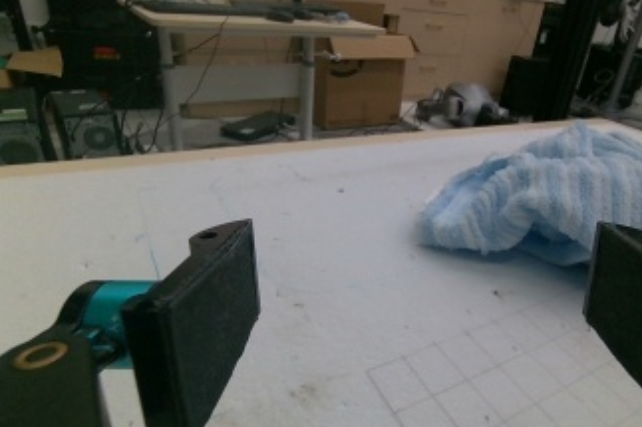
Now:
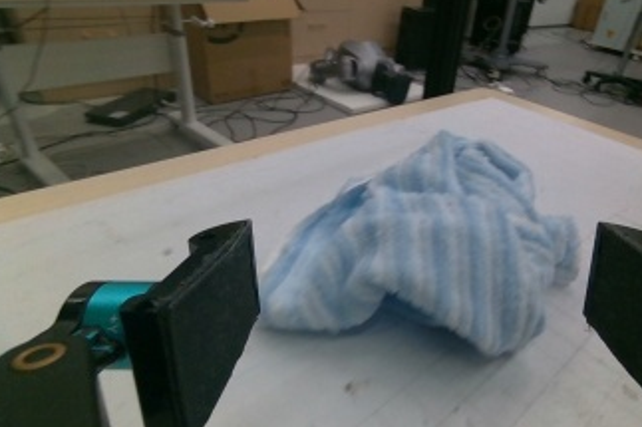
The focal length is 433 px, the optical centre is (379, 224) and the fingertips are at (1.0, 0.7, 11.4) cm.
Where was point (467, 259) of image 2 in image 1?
[610, 198]
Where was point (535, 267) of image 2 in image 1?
out of view
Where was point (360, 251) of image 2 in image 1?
[513, 189]
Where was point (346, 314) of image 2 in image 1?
[497, 238]
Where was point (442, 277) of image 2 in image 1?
[588, 208]
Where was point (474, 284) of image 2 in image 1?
[615, 218]
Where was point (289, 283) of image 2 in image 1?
[447, 213]
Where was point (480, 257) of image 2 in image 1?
[621, 199]
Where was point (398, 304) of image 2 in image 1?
[538, 242]
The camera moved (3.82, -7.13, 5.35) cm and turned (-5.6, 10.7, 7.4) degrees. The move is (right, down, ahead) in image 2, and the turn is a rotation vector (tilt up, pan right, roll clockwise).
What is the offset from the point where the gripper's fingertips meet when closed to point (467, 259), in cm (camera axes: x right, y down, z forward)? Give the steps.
Same point in image 1: (610, 198)
Lens distortion: small
With the camera's turn undone = (610, 198) rotated by (5.6, -10.7, -7.4) degrees = (510, 136)
Shift in y = 136 - 259 = -123 px
Pixels from centre = 136 - 224 = -88 px
Depth = (focal length * move down - pixels from centre * move ahead) / shift = (433 * (-7.13) - (-88) * 5.35) / (-123) = (-3087.29 - (-470.8)) / (-123) = -2616.49 / (-123) = 21.3 cm
Right of the camera = (x - centre x) * depth / focal length = (467 - 379) * 21.3 / 433 = 4.3 cm
Down from the camera = (y - centre y) * depth / focal length = (259 - 224) * 21.3 / 433 = 1.7 cm
Offset = (right, down, depth) - fingertips = (4.3, 1.7, 21.3) - (1.0, 0.7, 11.4) = (3.3, 1.0, 9.9) cm
If I closed now, would that point be between the fingertips? no
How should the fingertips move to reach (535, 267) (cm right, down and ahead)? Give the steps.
Same point in image 1: out of view, so can't triangulate
Depth by eye ~ 23.2 cm
Right of the camera = (x - centre x) * depth / focal length = (535 - 379) * 23.2 / 433 = 8.4 cm
Down from the camera = (y - centre y) * depth / focal length = (267 - 224) * 23.2 / 433 = 2.3 cm
Offset = (right, down, depth) - fingertips = (8.4, 2.3, 23.2) - (1.0, 0.7, 11.4) = (7.4, 1.6, 11.8) cm
If I closed now, would that point be between the fingertips? no
